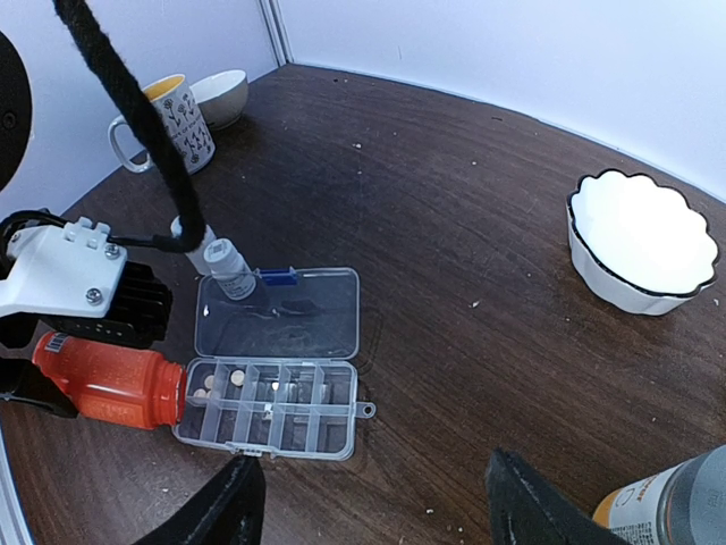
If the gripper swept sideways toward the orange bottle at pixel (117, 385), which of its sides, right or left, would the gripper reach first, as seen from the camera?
right

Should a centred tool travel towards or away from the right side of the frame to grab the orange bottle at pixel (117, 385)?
away from

